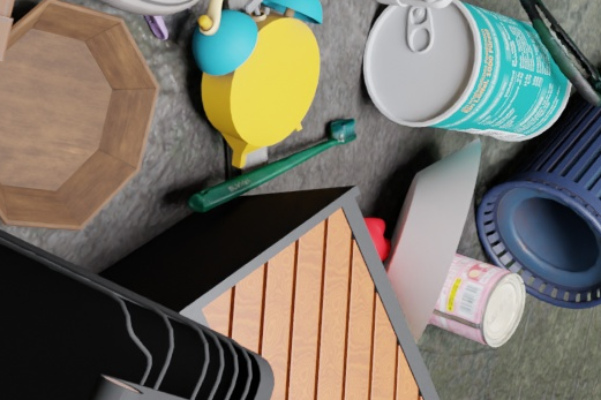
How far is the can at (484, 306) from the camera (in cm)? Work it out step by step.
Edge pixels: (442, 288), (521, 318)
Actual span ≈ 7.3 cm
Span in pixels = √((521 - 442)² + (318 - 288)²) = 85 px
Focal length ≈ 1060 px
Depth = focal length × actual span / span in pixels = 1060 × 7.3 / 85 = 91.0 cm
